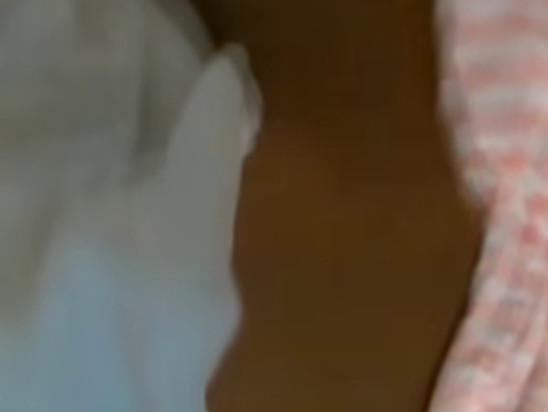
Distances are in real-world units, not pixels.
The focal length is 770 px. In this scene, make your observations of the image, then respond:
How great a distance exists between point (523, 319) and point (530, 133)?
0.085 metres

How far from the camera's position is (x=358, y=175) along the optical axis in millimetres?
357

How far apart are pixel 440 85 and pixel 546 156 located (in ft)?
0.187

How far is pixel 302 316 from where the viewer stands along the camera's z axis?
343 mm

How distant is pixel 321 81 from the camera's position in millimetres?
356

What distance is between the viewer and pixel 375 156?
0.361 meters

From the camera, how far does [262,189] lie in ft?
1.126

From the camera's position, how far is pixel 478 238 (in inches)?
14.64

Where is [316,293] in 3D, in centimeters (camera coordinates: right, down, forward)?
(1.8, 3.9, 34.6)

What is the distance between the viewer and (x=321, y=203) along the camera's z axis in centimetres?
35.1

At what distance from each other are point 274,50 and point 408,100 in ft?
0.220

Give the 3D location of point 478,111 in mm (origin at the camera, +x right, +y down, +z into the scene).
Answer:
(92, -43, 369)

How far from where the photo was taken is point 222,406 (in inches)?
12.91

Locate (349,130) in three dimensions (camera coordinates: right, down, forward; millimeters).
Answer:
(33, -34, 358)

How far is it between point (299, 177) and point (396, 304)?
2.86 inches

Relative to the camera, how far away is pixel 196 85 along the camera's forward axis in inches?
12.98
